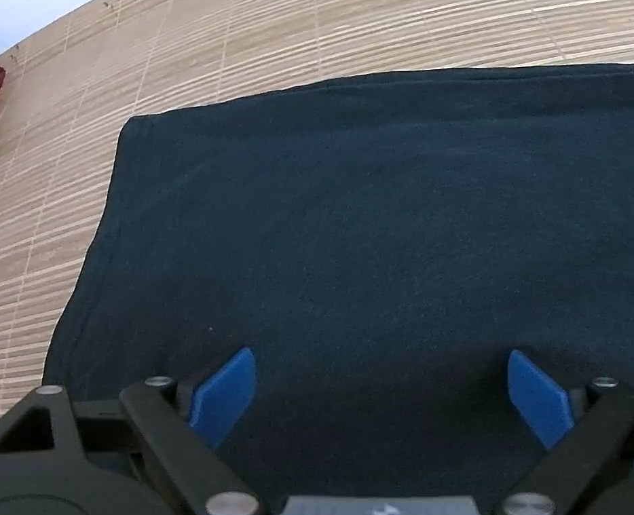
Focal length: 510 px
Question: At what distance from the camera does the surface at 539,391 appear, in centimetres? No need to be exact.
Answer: 11 cm

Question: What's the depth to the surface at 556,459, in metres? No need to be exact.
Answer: 0.07 m

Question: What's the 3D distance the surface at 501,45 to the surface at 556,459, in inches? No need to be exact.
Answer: 9 in

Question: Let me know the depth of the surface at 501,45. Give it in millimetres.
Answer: 244 mm

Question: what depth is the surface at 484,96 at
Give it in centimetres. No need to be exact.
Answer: 22 cm

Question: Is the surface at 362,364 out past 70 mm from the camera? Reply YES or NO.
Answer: YES

